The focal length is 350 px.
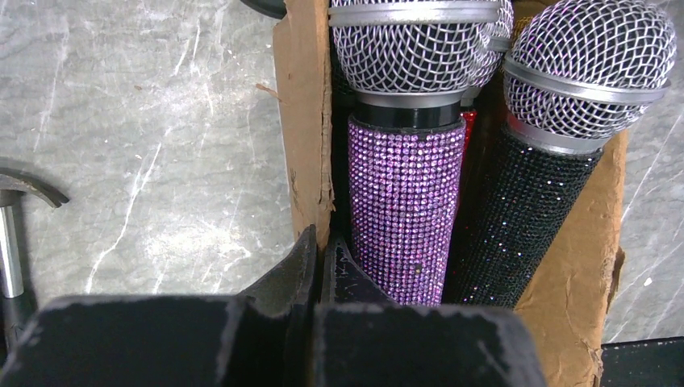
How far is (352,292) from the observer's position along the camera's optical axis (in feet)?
0.265

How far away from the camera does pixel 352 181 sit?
13.1cm

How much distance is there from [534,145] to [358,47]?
76mm

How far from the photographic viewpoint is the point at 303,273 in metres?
0.093

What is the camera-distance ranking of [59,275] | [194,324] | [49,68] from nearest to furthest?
[194,324] → [49,68] → [59,275]

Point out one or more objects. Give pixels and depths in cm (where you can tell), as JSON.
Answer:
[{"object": "purple glitter microphone", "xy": [402, 210], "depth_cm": 12.2}, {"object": "black microphone", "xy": [524, 218], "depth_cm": 14.2}, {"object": "red glitter microphone", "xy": [469, 122]}]

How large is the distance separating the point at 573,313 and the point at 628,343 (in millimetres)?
287

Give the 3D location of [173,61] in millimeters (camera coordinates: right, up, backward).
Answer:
(-113, 90, -233)

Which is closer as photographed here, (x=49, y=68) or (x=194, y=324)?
(x=194, y=324)

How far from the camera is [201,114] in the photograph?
24.4 centimetres

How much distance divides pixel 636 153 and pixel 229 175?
0.374 metres

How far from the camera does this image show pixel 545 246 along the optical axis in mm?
153

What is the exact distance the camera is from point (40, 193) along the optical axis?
0.725 ft

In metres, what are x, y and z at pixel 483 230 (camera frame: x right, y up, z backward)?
(0.063, -0.016, -0.153)

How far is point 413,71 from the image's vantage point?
0.340ft

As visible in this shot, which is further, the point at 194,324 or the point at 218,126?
the point at 218,126

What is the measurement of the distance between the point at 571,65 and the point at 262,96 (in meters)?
0.193

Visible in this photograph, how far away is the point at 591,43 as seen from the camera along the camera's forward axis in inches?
4.22
